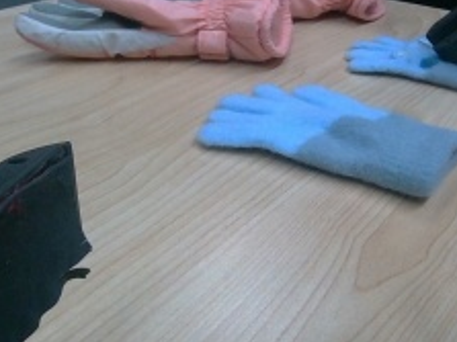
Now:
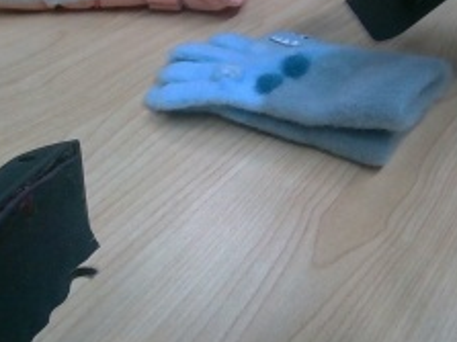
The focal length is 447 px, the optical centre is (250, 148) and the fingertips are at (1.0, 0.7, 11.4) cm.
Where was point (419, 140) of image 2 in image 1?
out of view
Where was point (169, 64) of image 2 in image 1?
[219, 105]
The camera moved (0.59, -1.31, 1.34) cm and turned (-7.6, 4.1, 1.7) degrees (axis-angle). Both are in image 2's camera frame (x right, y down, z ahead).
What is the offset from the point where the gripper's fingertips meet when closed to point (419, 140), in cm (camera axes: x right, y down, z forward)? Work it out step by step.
Match in image 1: out of view, so can't triangulate
Estimated depth: about 21.1 cm
Right of the camera = (x - centre x) * depth / focal length = (419 - 250) * 21.1 / 447 = 8.0 cm
Down from the camera = (y - centre y) * depth / focal length = (140 - 148) * 21.1 / 447 = -0.4 cm
Offset = (right, down, depth) - fingertips = (8.0, -0.4, 21.1) - (1.0, 0.7, 11.4) = (7.0, -1.1, 9.7) cm
Between the fingers? no
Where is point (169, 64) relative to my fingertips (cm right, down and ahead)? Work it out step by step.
Match in image 1: (219, 105)
Lens distortion: small
Without the rotation = (219, 105) rotated by (7.6, -4.1, -1.7) degrees = (183, 45)
Parallax in y = 45 - 64 = -19 px
Pixels from centre = 45 - 148 = -103 px
Depth = (focal length * move down - pixels from centre * move ahead) / parallax = (447 * (-1.31) - (-103) * 1.34) / (-19) = (-585.57 - (-138.02)) / (-19) = -447.55 / (-19) = 23.6 cm
Right of the camera = (x - centre x) * depth / focal length = (169 - 250) * 23.6 / 447 = -4.3 cm
Down from the camera = (y - centre y) * depth / focal length = (64 - 148) * 23.6 / 447 = -4.4 cm
Offset = (right, down, depth) - fingertips = (-4.3, -4.4, 23.6) - (1.0, 0.7, 11.4) = (-5.3, -5.1, 12.2) cm
Between the fingers? no
